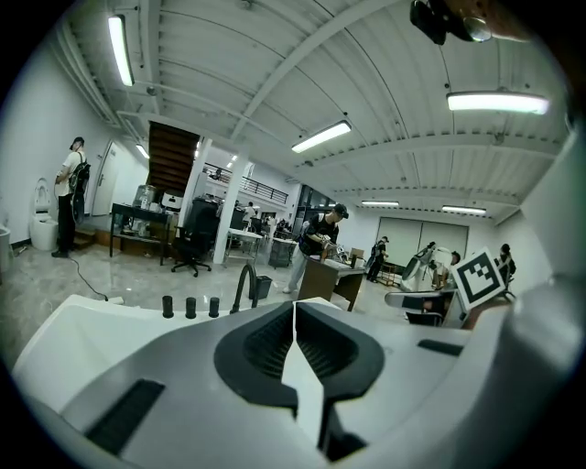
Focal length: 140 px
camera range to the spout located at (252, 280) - 0.45 m
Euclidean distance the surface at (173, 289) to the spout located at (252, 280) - 1.75 m
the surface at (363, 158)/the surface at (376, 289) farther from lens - the surface at (376, 289)
